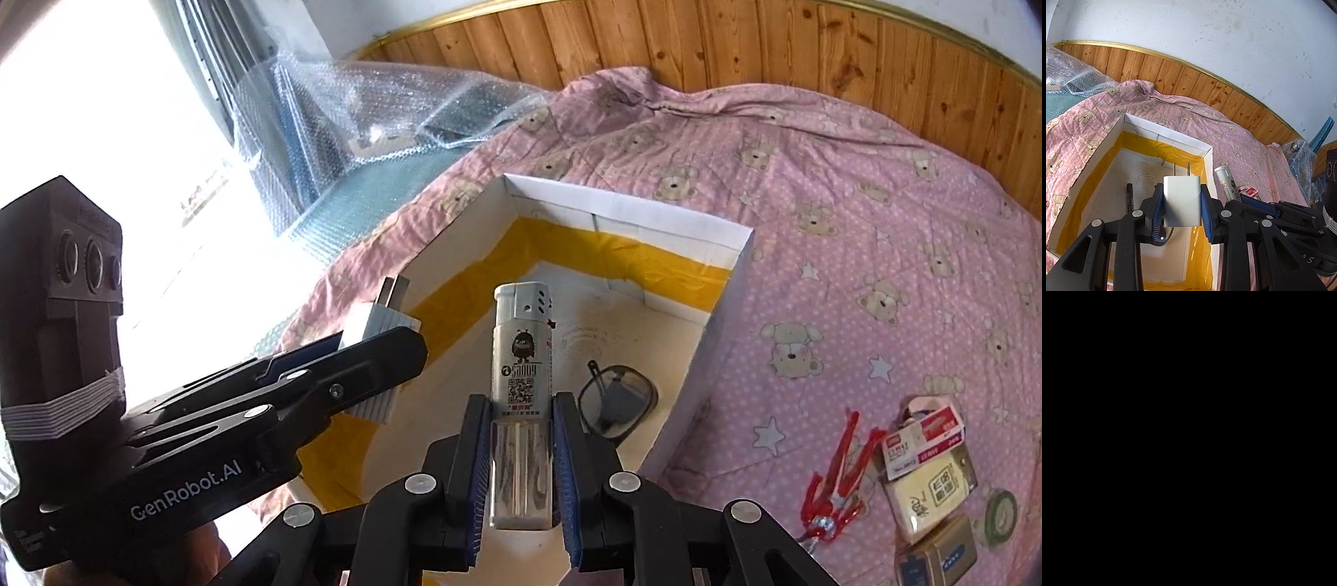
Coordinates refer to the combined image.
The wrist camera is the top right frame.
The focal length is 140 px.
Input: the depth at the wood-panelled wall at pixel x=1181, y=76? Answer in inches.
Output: 23.5 in
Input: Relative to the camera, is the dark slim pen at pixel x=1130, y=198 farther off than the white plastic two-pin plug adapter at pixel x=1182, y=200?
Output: yep
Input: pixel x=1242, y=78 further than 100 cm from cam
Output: nope
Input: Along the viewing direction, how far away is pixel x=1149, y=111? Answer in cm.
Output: 53.4 cm
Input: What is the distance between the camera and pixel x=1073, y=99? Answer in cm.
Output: 40.6 cm
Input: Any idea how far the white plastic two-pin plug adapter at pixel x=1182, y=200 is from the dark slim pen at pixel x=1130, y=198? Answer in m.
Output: 0.211 m
